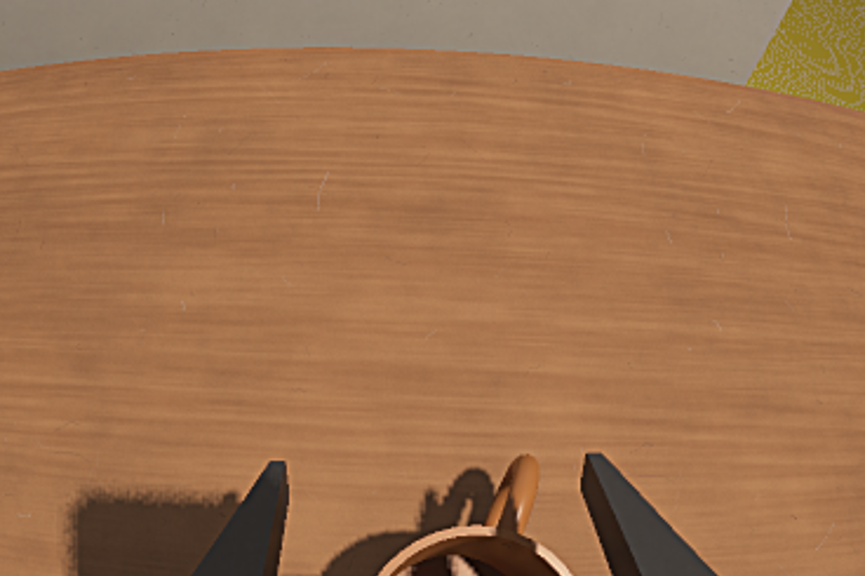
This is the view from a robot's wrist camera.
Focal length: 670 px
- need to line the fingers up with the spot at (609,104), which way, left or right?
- Confirmed: right.
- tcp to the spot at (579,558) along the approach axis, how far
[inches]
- It's 2.8 in.
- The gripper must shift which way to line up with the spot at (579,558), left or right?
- That's right.
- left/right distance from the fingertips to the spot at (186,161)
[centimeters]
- My estimate is 12.7 cm left.
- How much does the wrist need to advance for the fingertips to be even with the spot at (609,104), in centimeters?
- That'd be 27.5 cm.
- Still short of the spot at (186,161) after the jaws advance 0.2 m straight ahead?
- Yes.
